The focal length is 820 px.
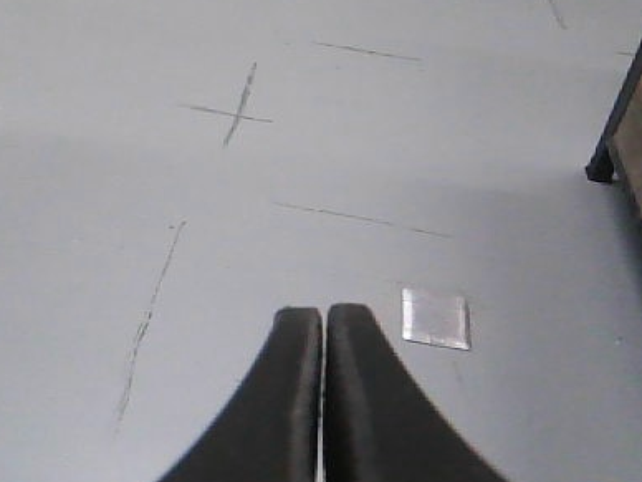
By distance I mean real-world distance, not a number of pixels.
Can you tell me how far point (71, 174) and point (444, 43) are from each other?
43.36 inches

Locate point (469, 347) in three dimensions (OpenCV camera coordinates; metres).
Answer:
(0.247, 0.176, 1.393)

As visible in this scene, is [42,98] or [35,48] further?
[35,48]

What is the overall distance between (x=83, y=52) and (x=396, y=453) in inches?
78.93

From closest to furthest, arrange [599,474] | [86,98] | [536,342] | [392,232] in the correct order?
[599,474], [536,342], [392,232], [86,98]

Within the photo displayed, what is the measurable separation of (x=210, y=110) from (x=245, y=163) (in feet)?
0.528

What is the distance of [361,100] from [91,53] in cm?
65.8

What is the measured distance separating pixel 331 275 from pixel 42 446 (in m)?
0.546

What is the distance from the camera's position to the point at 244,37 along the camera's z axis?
2.104m

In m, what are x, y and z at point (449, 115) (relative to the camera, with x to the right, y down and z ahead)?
(0.308, -0.302, 1.945)

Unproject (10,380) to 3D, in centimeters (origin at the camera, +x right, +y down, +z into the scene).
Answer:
(-47.2, 21.0, 127.9)

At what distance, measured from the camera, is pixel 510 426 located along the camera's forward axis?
1284 millimetres

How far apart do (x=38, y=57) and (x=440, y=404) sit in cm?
124.2

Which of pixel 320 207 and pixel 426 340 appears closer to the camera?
pixel 426 340

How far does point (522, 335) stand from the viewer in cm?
142.7

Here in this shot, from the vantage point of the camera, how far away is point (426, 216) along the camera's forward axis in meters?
1.634

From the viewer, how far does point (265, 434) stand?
87mm

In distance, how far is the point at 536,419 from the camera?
1298 mm

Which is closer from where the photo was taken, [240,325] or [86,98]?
[240,325]

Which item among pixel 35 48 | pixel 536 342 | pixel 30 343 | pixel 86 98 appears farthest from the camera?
pixel 35 48

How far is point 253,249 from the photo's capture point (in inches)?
61.84

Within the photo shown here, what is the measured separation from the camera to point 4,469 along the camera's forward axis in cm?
116.8

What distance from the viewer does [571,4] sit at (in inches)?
100.78
